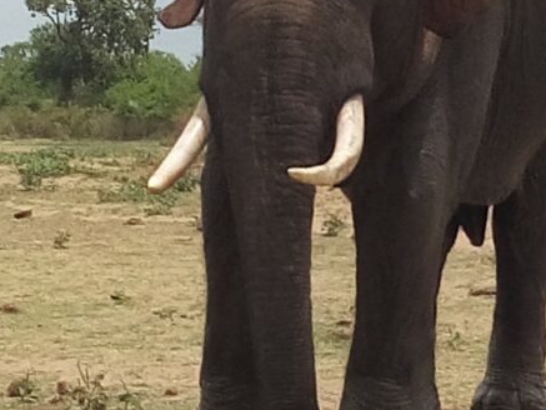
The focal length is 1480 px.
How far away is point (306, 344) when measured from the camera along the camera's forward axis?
12.9 ft

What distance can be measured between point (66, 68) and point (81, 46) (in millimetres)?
714

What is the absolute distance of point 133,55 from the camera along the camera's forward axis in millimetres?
40876

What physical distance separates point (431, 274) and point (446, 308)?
440 centimetres

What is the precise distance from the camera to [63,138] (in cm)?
3675

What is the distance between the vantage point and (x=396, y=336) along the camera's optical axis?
474cm

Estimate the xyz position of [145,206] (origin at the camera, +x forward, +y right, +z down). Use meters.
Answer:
(14.85, -1.27, 0.02)

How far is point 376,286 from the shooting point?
4.69m

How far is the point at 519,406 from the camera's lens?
605cm

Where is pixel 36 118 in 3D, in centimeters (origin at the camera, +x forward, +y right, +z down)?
(3781, -601, -222)

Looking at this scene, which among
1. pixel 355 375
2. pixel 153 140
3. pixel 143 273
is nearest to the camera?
pixel 355 375

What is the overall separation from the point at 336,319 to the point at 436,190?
399 cm

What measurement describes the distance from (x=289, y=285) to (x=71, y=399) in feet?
8.23

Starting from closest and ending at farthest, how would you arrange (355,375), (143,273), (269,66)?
1. (269,66)
2. (355,375)
3. (143,273)

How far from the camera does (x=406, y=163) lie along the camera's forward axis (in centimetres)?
468

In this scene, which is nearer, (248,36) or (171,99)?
(248,36)

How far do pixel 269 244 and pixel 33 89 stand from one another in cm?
3729

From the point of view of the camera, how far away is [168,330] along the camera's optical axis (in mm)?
8063

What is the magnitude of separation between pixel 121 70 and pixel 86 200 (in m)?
25.1

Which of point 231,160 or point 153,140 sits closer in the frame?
point 231,160

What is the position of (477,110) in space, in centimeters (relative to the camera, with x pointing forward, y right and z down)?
(503, 70, -32)

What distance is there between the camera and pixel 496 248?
21.5 ft

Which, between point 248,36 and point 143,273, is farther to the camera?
point 143,273
